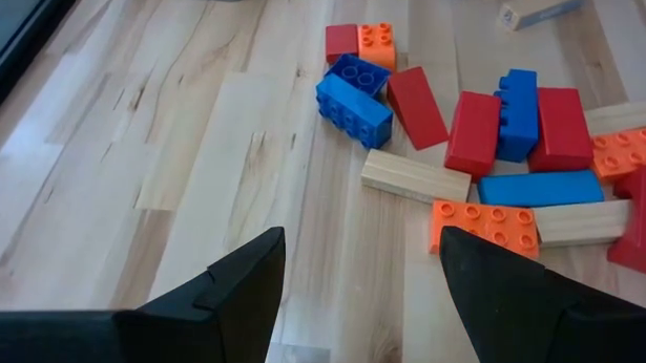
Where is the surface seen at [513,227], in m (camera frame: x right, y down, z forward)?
(0.120, 0.029, 0.211)

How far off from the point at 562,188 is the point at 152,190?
0.307 m

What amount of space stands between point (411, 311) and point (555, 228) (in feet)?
0.350

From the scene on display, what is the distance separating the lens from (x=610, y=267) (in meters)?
0.212

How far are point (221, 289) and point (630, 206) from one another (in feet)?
0.857

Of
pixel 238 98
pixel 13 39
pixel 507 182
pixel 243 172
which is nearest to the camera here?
pixel 507 182

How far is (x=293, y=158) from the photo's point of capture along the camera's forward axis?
0.916 feet

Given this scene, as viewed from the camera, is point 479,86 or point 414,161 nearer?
point 414,161

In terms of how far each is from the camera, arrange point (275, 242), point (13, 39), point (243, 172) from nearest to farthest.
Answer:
point (275, 242) < point (243, 172) < point (13, 39)

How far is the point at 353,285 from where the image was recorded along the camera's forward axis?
8.90 inches

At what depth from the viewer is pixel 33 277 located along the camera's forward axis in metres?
0.256

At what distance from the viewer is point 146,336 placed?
4.1 cm

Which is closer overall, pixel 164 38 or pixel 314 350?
pixel 314 350

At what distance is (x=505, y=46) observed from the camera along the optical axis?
12.30 inches

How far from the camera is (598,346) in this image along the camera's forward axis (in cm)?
5.0

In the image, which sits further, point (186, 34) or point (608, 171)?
point (186, 34)

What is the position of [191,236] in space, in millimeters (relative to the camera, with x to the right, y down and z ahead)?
(-99, 41, 257)

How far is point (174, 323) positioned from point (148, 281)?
0.229 meters

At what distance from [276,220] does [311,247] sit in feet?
0.112

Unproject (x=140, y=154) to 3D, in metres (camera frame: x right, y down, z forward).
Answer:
(-0.160, -0.023, 0.300)

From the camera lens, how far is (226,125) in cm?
30.4

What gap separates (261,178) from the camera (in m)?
0.274

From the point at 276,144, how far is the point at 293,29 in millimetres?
144
